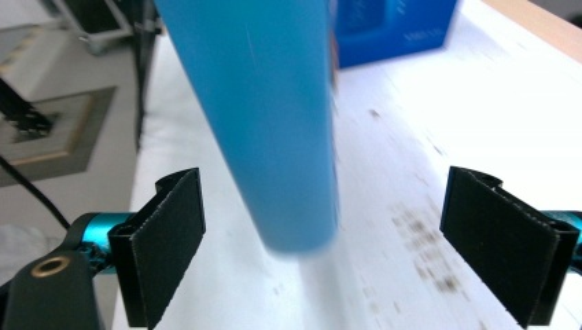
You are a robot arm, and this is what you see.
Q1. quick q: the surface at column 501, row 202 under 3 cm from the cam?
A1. No.

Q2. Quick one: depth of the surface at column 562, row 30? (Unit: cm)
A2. 39.8

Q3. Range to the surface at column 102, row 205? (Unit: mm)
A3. 1198

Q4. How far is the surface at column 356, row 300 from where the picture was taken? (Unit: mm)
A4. 205

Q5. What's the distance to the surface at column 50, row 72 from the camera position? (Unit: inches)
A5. 76.7

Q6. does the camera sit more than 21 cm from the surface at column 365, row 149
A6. Yes.

